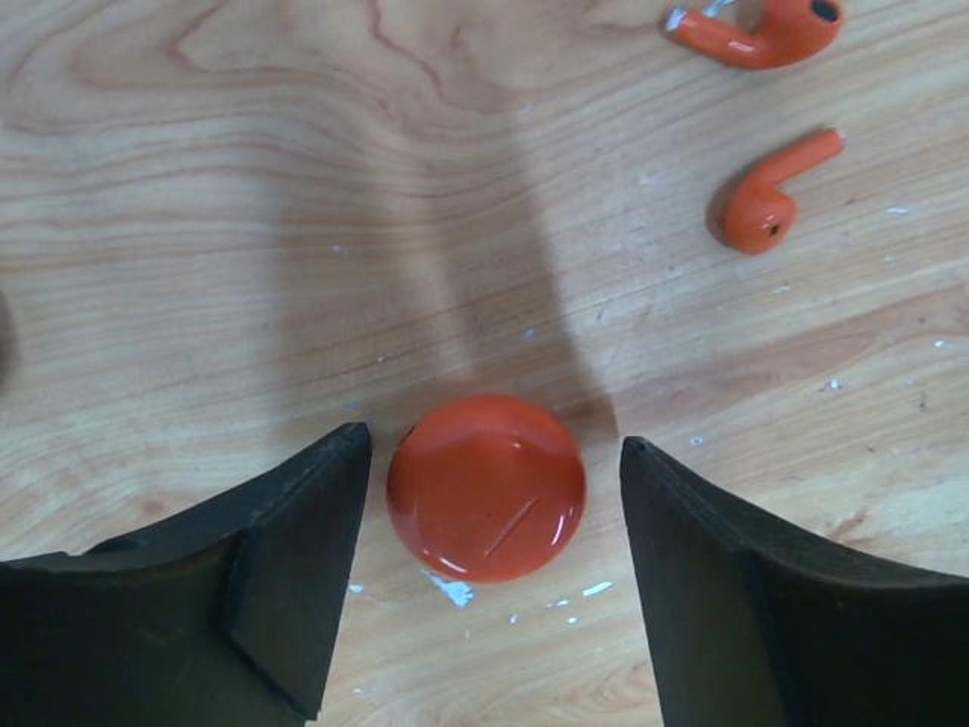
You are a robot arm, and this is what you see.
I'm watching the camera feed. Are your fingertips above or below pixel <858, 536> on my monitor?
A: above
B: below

A

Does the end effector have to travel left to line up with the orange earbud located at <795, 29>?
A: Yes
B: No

B

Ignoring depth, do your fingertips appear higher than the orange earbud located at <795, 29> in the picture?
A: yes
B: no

B

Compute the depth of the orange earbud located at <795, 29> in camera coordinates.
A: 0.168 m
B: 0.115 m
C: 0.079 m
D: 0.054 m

B

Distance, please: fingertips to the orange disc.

0.015 m

